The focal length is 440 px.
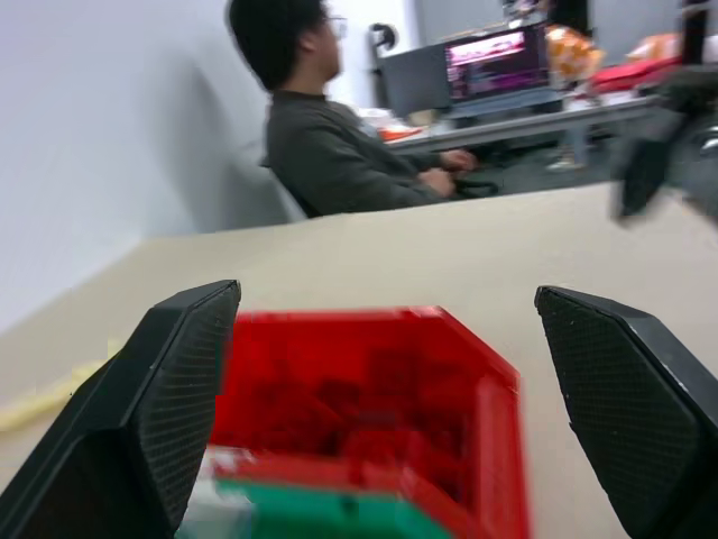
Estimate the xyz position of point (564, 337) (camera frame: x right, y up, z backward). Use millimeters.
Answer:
(44, -14, -93)

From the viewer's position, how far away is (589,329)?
0.269ft

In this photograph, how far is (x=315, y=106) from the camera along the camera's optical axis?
0.92 m

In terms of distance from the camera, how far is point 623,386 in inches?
2.81

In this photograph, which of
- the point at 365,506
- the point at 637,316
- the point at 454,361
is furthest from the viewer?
the point at 454,361

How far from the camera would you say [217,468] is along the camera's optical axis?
0.559ft

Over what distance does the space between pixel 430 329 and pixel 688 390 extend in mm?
193

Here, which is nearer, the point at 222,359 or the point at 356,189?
the point at 222,359

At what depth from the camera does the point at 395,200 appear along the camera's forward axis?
0.87 metres

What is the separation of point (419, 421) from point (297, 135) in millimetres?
711

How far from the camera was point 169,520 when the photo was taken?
2.60 inches

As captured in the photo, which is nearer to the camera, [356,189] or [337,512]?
[337,512]

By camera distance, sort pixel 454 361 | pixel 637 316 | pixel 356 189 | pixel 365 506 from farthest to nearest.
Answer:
pixel 356 189, pixel 454 361, pixel 365 506, pixel 637 316

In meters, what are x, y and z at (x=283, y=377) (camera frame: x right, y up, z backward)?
(-0.050, -0.071, -0.295)

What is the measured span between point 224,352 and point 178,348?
0.02 m

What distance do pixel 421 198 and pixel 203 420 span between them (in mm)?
855

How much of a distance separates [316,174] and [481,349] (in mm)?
677

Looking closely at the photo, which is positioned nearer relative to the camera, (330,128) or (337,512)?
(337,512)

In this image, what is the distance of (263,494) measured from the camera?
16.0 cm

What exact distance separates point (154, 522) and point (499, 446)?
0.567ft

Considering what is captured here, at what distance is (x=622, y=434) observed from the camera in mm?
72

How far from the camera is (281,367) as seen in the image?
294 mm

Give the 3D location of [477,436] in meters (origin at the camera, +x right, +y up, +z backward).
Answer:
(0.057, -0.079, -0.211)
